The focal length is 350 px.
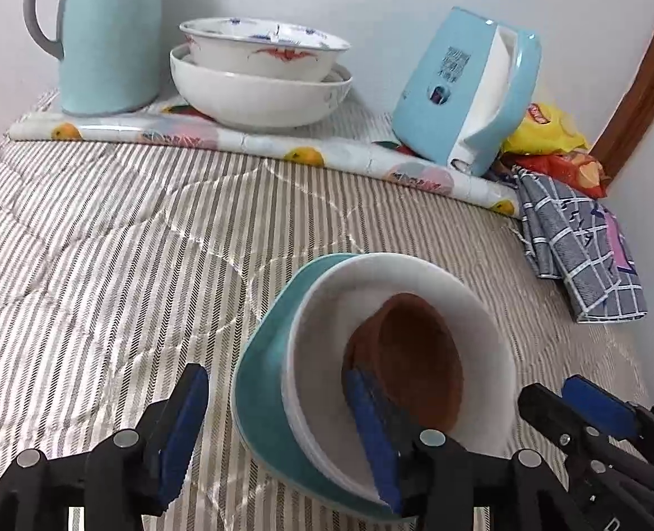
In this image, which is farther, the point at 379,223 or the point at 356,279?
the point at 379,223

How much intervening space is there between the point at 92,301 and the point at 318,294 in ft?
0.501

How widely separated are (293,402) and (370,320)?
52 millimetres

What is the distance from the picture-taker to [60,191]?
0.747ft

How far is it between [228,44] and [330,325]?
0.817 ft

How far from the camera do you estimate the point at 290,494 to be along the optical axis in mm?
157

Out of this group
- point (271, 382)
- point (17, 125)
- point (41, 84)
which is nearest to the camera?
point (271, 382)

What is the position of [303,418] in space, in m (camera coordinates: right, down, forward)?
(-0.007, 0.055, 0.115)

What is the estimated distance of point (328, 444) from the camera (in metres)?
0.124

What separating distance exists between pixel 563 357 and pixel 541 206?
16.8cm

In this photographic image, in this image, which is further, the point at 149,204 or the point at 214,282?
the point at 149,204

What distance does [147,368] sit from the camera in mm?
175

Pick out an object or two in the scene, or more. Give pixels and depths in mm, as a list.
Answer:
- brown dish (416,362): 164 mm
- rolled fruit-print mat (228,135): 294 mm
- white bowl (402,288): 176 mm
- blue tissue box (469,85): 318 mm
- light-blue thermos jug (104,13): 215 mm
- teal plate (264,399): 150 mm

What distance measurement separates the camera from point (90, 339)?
171mm

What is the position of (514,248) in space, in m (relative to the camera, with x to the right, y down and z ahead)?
(0.221, -0.022, 0.361)

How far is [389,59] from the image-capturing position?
42.5 cm

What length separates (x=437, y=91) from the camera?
0.343 meters

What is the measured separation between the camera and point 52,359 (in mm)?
154
